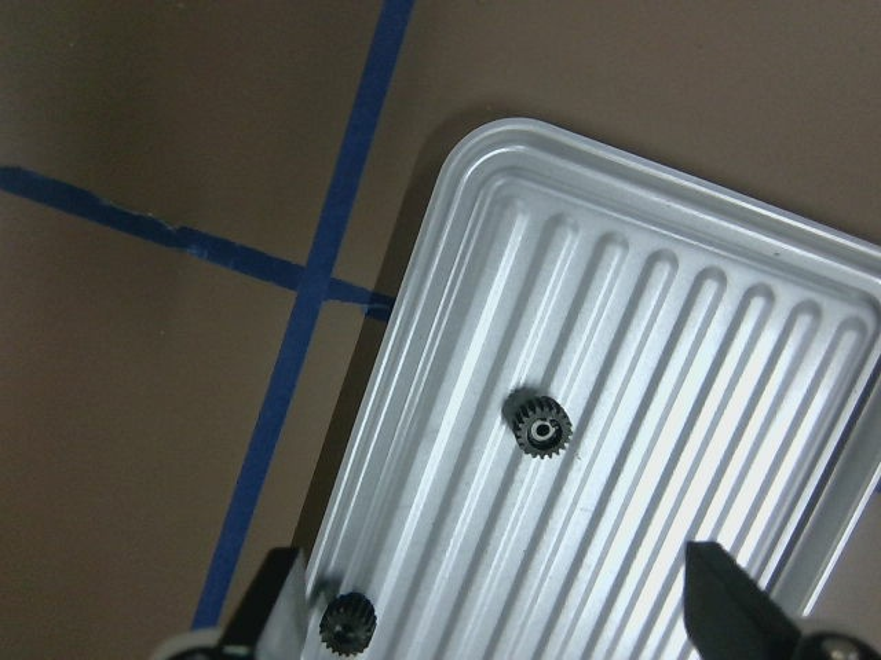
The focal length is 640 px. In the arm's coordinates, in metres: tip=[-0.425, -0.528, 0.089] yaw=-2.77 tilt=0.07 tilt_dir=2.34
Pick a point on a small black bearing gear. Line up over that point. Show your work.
Small black bearing gear: pixel (347, 626)
Going straight down, the gripper lands at: (468, 444)
Error right in the image ≈ -0.049 m
Error up in the image ≈ -0.071 m
Image right, in the arm's axes = (cos(yaw), sin(yaw)) = (cos(-2.77), sin(-2.77)) = (-0.932, -0.363)
Image up, in the arm's axes = (-sin(yaw), cos(yaw)) = (0.363, -0.932)
Move = error right · image right + error up · image up = -0.049 · (-0.932, -0.363) + (-0.071) · (0.363, -0.932) = (0.020, 0.084) m
New position = tip + move = (-0.425, -0.528) + (0.020, 0.084) = (-0.405, -0.444) m
Length of the move = √(0.020² + 0.084²) = 0.086 m
Lined up before moving (within 0.02 m)? 0.086 ≥ 0.02, so no
